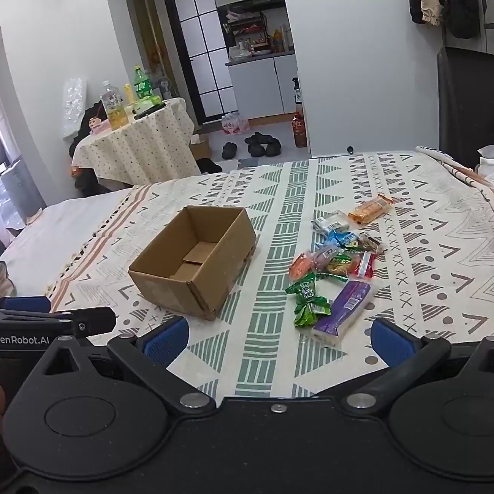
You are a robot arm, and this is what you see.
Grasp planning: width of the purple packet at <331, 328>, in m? My estimate is 0.040 meters.
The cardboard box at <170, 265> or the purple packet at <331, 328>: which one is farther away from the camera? The cardboard box.
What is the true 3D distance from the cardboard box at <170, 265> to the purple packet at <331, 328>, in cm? ~34.2 centimeters
